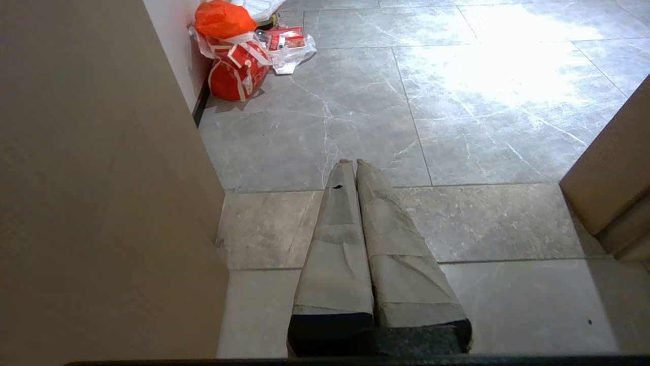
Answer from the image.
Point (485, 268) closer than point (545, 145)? yes
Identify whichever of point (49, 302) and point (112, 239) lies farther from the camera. Of point (49, 302) and point (112, 239), the more remote from the camera is point (112, 239).
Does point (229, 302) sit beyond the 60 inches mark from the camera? no
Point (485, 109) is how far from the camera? The depth of point (485, 109) is 46.7 inches.
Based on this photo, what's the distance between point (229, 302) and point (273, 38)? Measured in 3D, the distance from point (229, 302) to point (273, 38) is 41.7 inches.
